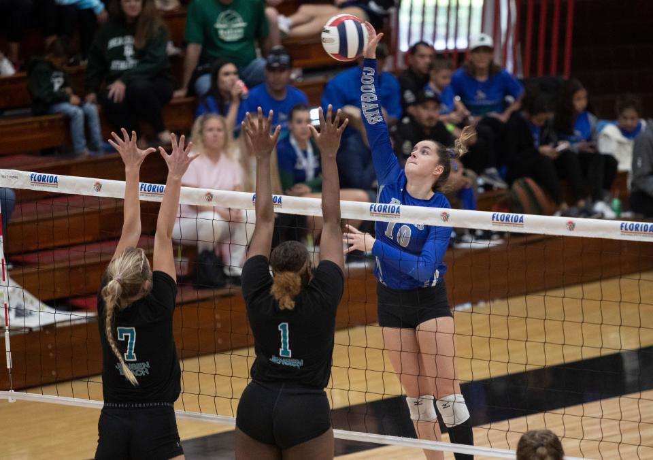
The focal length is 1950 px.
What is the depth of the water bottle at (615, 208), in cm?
2261.4
